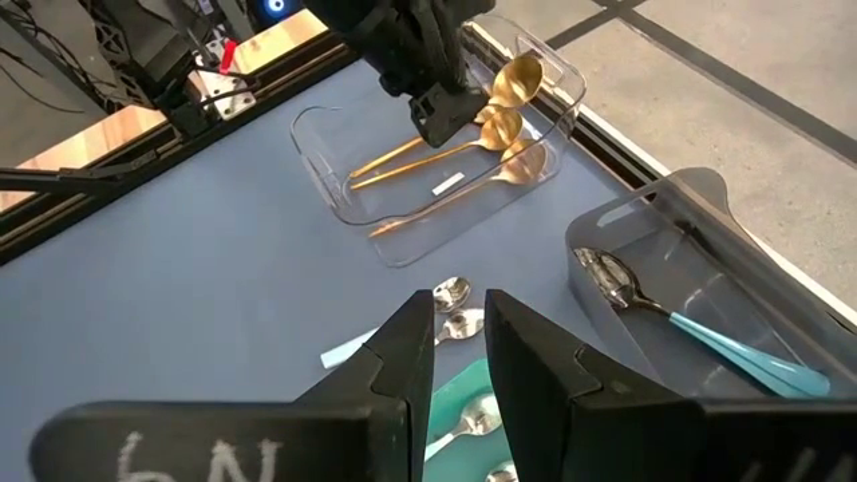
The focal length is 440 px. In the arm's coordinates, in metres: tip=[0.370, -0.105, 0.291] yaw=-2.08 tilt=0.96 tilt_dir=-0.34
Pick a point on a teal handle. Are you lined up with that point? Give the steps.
Teal handle: pixel (796, 382)
Going straight down, the gripper lands at: (523, 456)
Error right in the picture ≈ 0.203 m
Error up in the picture ≈ 0.042 m
Picture right, in the arm's axes = (cos(yaw), sin(yaw)) = (cos(-2.08), sin(-2.08)) = (-0.487, -0.873)
Picture up, in the arm's axes = (-sin(yaw), cos(yaw)) = (0.873, -0.487)
Move = error right * picture right + error up * picture up = 0.203 * (-0.487, -0.873) + 0.042 * (0.873, -0.487) = (-0.062, -0.198) m
Target = tip + move = (0.370, -0.105) + (-0.062, -0.198) = (0.308, -0.303) m
Length of the move = sqrt((-0.062)^2 + (-0.198)^2) = 0.207 m
Lined up (within 0.02 m)? 0.207 >= 0.02, so no
